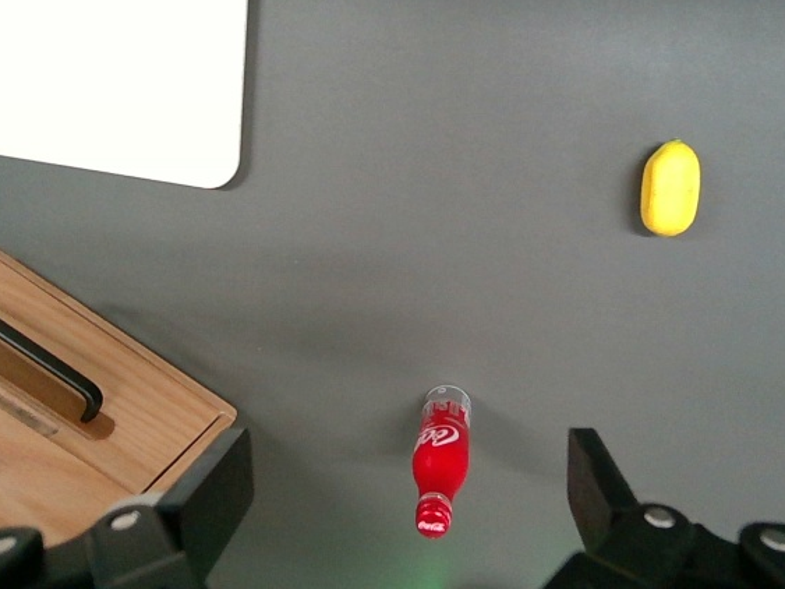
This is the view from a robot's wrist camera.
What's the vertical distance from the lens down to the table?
54.1 centimeters
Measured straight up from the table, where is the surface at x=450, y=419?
6.9 centimeters
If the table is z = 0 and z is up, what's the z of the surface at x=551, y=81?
0.0 centimeters
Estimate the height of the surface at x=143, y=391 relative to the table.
5.6 centimeters
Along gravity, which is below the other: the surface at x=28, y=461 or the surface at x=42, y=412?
the surface at x=42, y=412
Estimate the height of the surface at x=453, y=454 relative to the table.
11.8 centimeters
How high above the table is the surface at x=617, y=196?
0.0 centimeters
